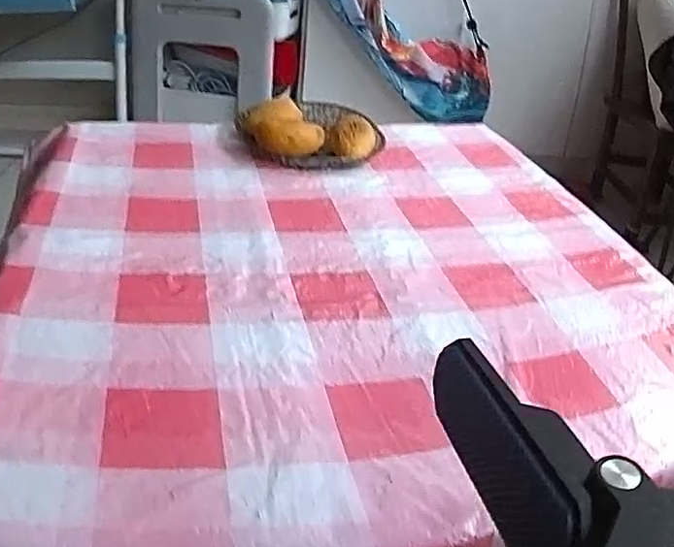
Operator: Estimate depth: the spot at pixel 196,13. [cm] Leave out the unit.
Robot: 122.4
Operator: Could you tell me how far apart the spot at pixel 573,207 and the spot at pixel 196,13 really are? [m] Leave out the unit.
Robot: 1.015
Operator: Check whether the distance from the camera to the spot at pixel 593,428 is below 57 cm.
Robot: yes
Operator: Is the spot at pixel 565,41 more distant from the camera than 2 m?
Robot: no
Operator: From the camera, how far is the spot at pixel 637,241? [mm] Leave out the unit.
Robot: 1417
